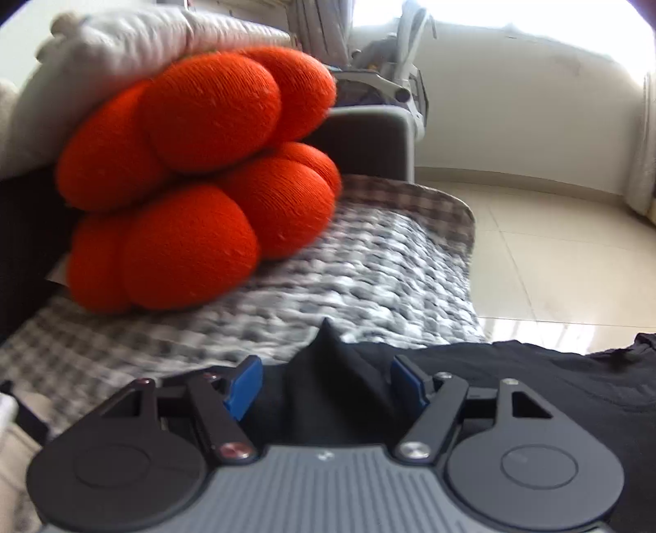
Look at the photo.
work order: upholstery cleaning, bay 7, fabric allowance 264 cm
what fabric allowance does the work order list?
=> the work order lists a fabric allowance of 264 cm.
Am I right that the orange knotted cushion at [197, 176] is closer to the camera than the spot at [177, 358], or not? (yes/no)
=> No
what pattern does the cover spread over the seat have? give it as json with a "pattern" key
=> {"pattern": "checked"}
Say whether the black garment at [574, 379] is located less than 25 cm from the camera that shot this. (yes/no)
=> Yes
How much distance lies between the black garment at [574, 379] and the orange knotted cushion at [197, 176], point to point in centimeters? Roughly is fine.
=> 34 cm
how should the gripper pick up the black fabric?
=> pinch a raised fold of it gently and lift slowly so it doesn't snag or drag the cover along.
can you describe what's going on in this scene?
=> a gripper is facing a dark sofa with a grey and white cover, a puffy orange-red cushion and a pale pillow on it. some black fabric lies just beyond the gripper. behind it there's a light tiled floor, a pale wall and bright light coming in from the top.
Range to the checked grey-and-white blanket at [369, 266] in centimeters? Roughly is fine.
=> 30 cm
